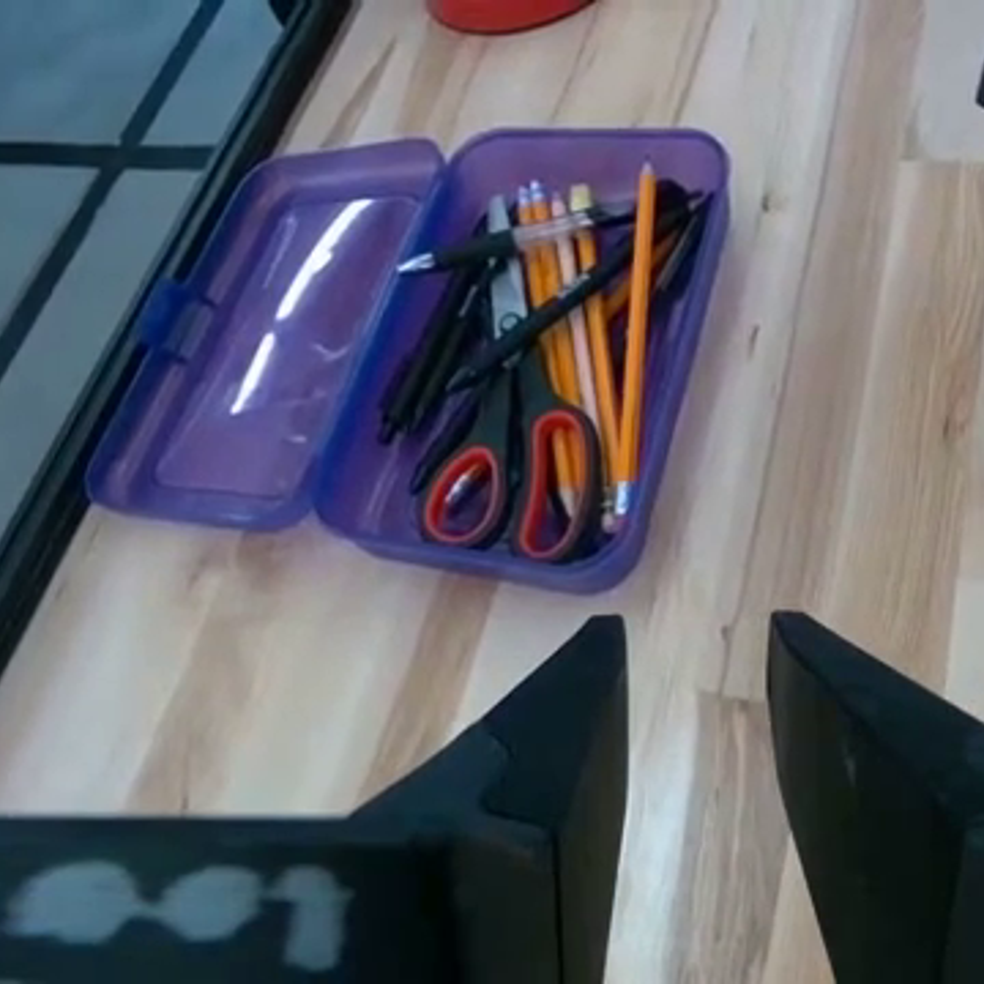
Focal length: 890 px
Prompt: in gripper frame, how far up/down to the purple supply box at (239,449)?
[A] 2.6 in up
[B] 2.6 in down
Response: B

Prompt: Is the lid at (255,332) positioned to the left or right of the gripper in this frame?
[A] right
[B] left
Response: B

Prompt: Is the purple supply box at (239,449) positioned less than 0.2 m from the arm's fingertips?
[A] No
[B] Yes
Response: A

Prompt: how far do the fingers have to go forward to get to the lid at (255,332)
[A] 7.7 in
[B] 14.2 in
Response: B

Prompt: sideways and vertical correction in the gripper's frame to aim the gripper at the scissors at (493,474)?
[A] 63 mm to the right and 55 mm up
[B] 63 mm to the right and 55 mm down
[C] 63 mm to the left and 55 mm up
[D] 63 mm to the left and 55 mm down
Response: D

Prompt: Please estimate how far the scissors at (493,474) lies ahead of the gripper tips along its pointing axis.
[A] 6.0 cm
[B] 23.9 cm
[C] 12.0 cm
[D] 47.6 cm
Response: B

